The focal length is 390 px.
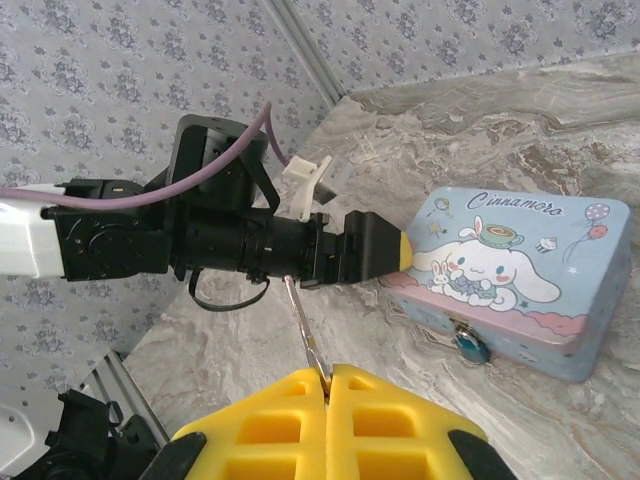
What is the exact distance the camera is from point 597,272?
26.9 cm

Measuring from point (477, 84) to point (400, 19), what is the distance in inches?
7.29

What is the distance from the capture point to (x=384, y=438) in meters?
0.06

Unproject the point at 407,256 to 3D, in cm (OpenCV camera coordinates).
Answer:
(7.6, 1.4, 34.5)

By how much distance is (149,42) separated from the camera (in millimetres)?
675

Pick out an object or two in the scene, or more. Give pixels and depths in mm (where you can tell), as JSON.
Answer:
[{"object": "light blue cartoon tin", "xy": [520, 260], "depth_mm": 306}, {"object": "padlock", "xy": [470, 342], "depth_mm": 327}, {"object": "key", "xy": [302, 317]}]

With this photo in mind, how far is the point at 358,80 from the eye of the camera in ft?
2.84

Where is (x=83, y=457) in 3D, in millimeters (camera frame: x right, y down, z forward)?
(-237, 216, 385)

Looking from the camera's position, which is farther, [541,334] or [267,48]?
[267,48]

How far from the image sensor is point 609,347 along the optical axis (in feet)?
0.99

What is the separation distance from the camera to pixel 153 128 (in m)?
0.70

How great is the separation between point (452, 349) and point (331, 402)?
32.9cm

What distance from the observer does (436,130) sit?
0.61 meters

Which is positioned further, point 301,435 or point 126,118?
point 126,118

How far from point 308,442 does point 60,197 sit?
28.5 cm

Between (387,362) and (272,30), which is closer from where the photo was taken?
(387,362)

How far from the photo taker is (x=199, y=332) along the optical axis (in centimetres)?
60.8

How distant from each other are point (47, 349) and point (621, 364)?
2.593ft
